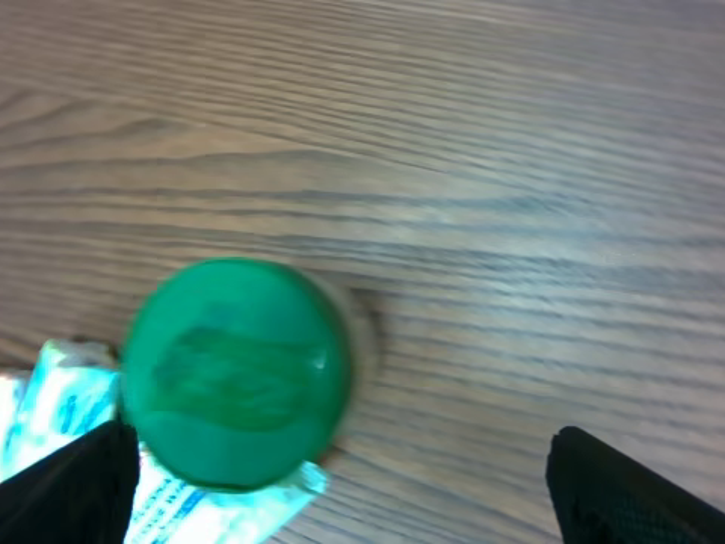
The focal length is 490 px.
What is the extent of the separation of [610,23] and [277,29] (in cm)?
14.8

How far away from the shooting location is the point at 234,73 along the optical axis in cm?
23.4

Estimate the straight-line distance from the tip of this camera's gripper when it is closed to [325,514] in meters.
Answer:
0.14

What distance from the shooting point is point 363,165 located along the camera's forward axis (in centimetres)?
22.0

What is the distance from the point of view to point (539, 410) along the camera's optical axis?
0.659ft

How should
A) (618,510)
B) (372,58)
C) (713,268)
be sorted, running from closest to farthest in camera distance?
(618,510) < (713,268) < (372,58)

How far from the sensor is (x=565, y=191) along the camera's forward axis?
20.7cm

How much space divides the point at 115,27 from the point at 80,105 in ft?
0.14

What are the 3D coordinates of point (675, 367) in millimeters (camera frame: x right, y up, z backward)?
(123, -38, -195)

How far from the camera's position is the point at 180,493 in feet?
0.62

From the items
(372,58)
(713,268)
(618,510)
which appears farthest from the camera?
(372,58)

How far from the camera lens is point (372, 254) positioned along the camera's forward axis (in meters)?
0.22

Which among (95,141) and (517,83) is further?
(95,141)

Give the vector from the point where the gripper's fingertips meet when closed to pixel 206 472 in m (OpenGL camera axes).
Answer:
(-0.039, -0.020, -0.038)

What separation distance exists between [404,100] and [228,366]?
145 millimetres

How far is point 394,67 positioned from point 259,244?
0.10 metres

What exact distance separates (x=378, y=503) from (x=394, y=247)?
0.359ft

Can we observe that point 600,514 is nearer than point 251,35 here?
Yes

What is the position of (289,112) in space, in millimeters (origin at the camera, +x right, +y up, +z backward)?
(-34, 75, -228)

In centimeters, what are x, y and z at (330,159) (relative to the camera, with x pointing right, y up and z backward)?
(-1.5, 5.1, -22.3)

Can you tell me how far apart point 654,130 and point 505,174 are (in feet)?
0.20

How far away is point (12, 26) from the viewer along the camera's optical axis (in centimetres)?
25.6

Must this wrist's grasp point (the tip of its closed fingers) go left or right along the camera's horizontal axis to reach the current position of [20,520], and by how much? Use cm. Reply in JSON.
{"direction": "left", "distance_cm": 4.0}

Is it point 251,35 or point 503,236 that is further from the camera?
point 251,35

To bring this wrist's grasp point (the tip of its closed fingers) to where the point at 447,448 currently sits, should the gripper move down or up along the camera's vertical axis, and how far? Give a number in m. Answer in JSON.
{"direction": "down", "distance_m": 0.039}

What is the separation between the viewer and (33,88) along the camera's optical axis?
0.822 ft

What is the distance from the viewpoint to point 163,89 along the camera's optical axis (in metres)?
0.24
